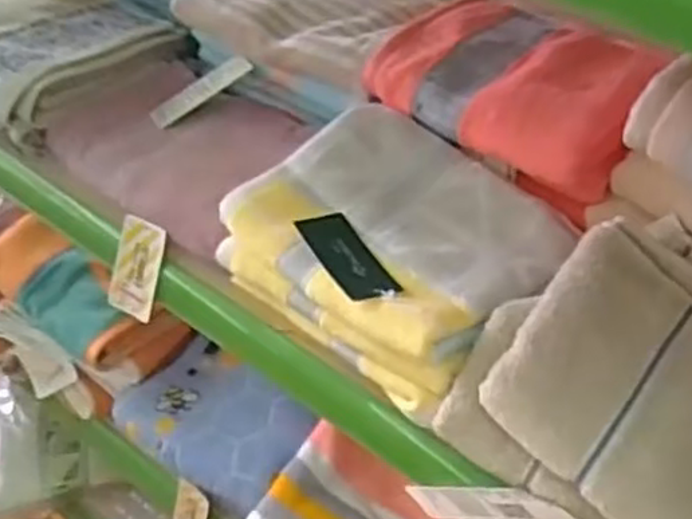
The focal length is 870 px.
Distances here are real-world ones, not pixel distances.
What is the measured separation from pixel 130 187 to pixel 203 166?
58 millimetres

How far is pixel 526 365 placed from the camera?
444 mm

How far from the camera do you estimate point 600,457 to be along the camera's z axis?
1.400 feet

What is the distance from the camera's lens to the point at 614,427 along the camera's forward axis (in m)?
0.43

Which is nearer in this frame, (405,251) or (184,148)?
(405,251)

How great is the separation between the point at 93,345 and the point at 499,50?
475mm

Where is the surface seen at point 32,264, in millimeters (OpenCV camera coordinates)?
(-320, 5, 911)

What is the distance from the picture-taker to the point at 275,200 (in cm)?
56.8

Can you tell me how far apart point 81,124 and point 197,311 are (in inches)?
7.49

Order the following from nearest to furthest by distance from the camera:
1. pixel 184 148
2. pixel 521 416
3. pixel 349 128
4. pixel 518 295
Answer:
pixel 521 416 < pixel 518 295 < pixel 349 128 < pixel 184 148

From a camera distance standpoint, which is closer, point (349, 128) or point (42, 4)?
point (349, 128)

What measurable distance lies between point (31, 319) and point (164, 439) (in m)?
0.20

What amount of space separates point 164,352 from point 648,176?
1.735 ft

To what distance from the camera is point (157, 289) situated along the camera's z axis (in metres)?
0.63

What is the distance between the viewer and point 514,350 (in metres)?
0.46

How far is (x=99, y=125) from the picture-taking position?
69.5 cm

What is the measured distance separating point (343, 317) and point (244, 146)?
235 millimetres

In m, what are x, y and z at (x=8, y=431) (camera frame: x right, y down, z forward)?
(-0.460, 0.234, 1.221)

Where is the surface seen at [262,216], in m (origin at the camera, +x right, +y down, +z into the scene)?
(-0.053, -0.028, 0.561)

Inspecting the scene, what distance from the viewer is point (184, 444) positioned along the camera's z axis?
0.82 m

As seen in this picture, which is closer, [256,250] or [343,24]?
[256,250]

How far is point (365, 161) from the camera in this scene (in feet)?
1.94

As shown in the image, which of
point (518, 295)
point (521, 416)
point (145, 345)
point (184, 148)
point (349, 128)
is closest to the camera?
point (521, 416)
